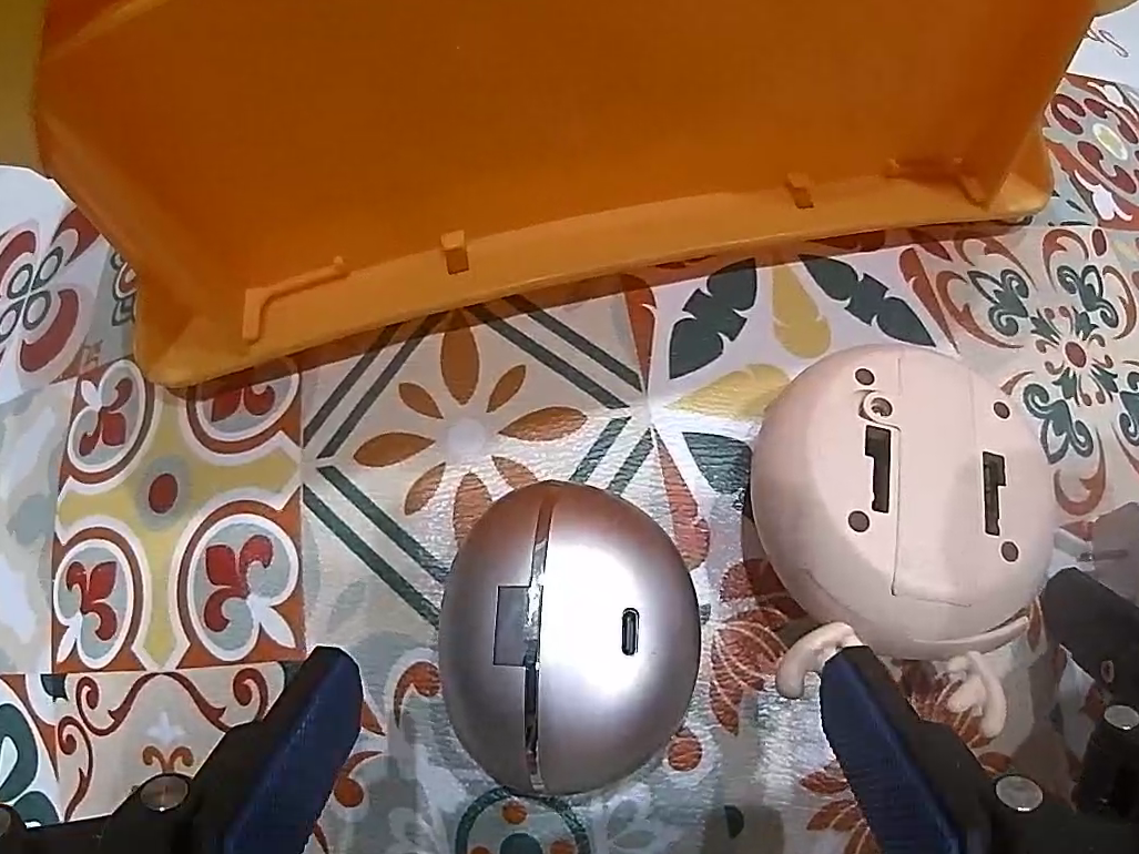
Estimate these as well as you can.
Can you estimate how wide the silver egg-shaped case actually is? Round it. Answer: approximately 5 centimetres
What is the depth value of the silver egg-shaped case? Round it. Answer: approximately 12 centimetres
